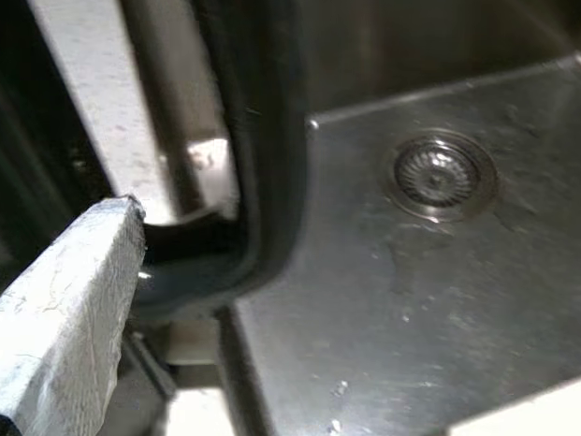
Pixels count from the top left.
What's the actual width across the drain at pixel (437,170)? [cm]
11.3 cm.
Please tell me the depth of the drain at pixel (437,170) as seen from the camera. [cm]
62.1 cm.
